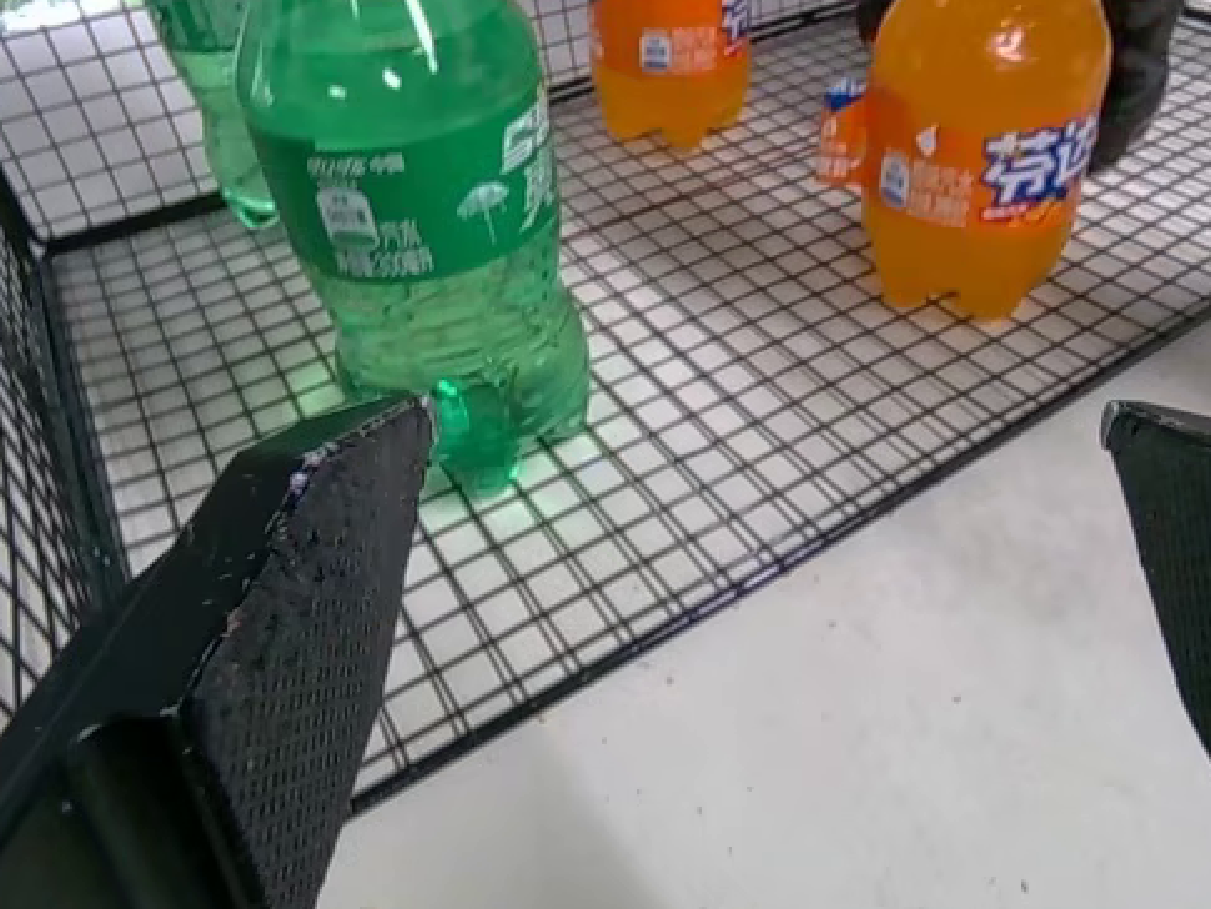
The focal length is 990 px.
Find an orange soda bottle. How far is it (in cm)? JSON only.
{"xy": [977, 123], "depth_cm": 25.8}
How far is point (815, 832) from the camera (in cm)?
18.3
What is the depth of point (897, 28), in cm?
26.5
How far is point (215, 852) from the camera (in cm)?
6.0
